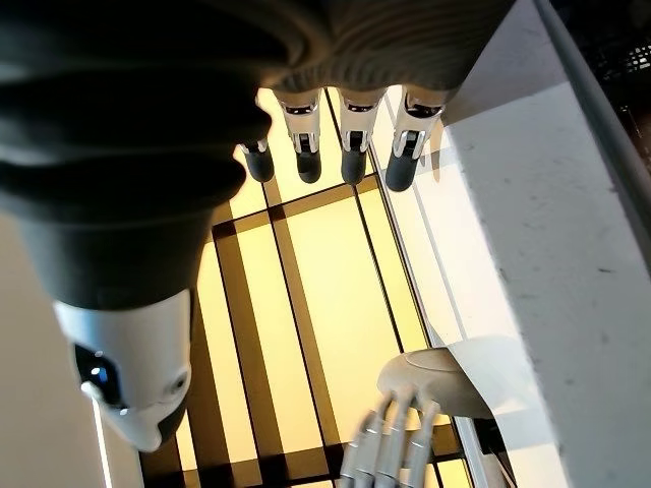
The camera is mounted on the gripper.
Prompt: Find the distance between point (611, 157) and point (89, 387).
Options: 6.5 centimeters | 15.0 centimeters | 9.8 centimeters
Response: 15.0 centimeters

Prompt: Find the distance between point (634, 392) and point (153, 414).
Options: 8.7 centimeters | 12.9 centimeters
Response: 12.9 centimeters

Prompt: Find the distance between point (597, 146) and point (597, 313).
Options: 4.7 centimeters | 10.3 centimeters
Response: 4.7 centimeters

Prompt: So how far away from us is point (153, 414) in this picture?
Options: 19.8 centimeters | 8.7 centimeters | 13.1 centimeters | 5.8 centimeters
Response: 8.7 centimeters

Prompt: If I'm looking through this camera, how far away is point (589, 136)?
Options: 9.2 centimeters | 5.4 centimeters
Response: 9.2 centimeters

Prompt: Say the depth of point (89, 387).
Options: 7.9 centimeters | 1.9 centimeters | 3.9 centimeters
Response: 7.9 centimeters

Prompt: Distance of point (634, 392) from the lens?
Options: 35.2 centimeters | 8.5 centimeters | 17.3 centimeters
Response: 8.5 centimeters

